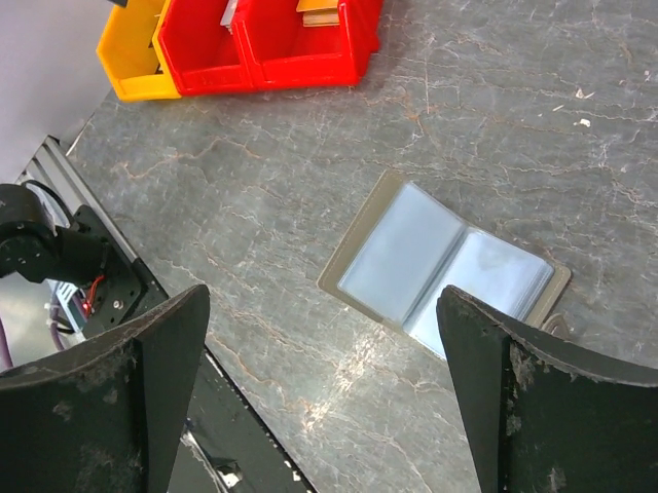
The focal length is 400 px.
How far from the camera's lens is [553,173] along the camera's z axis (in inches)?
11.76

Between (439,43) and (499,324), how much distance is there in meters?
0.35

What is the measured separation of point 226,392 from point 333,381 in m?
0.11

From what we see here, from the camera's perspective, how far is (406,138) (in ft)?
1.19

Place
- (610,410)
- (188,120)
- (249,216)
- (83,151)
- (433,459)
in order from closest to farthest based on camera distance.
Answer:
(610,410)
(433,459)
(249,216)
(188,120)
(83,151)

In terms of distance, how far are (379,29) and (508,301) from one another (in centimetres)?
30.1

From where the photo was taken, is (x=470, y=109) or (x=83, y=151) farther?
(x=83, y=151)

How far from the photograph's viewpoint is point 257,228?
41.2 cm

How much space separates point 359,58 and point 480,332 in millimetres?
329

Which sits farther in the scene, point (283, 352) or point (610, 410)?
point (283, 352)

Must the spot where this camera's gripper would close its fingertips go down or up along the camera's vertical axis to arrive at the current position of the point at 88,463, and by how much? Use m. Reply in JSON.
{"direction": "down", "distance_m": 0.023}

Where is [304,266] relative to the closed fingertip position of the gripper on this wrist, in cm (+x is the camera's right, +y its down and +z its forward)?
(-1.9, 0.0, 22.6)

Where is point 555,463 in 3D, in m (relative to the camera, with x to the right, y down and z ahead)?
(0.043, 0.041, 0.076)

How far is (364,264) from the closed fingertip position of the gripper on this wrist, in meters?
0.14

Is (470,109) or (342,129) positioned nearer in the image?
(470,109)

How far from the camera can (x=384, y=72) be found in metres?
0.39

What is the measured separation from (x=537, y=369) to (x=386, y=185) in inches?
8.93

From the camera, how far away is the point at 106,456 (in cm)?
8.0

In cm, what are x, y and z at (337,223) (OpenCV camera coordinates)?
(1.0, -2.3, 37.1)

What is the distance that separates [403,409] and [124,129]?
0.53m

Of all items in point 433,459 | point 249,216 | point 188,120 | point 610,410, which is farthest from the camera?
point 188,120

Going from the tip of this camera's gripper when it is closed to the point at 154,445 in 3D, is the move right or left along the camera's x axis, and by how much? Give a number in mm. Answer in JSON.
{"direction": "left", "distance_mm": 42}

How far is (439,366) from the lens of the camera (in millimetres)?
299

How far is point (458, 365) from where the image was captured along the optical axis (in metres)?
0.13

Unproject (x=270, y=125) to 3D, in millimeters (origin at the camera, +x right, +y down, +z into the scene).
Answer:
(-62, -135, 443)

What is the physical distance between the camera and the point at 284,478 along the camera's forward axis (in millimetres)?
328

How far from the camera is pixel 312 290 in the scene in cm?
36.6
